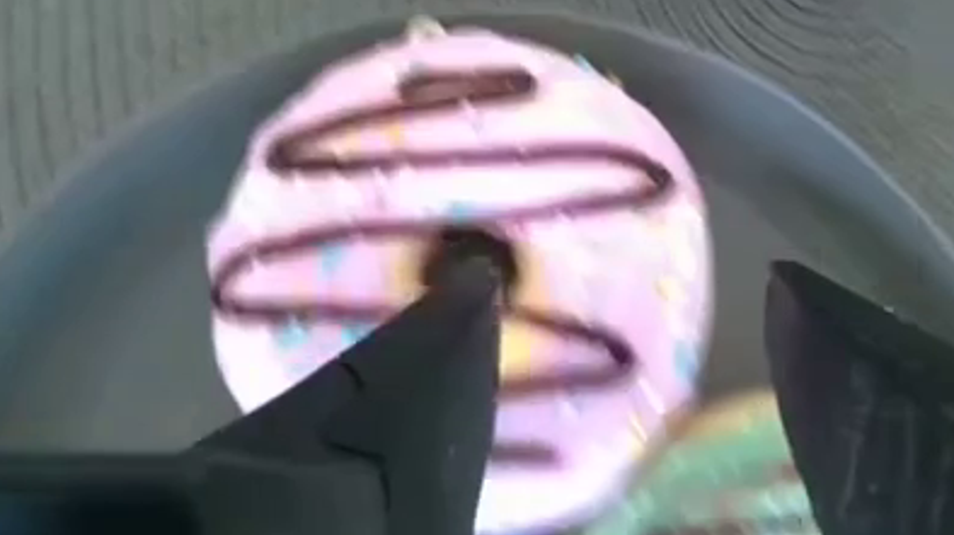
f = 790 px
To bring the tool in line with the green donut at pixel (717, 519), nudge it right.
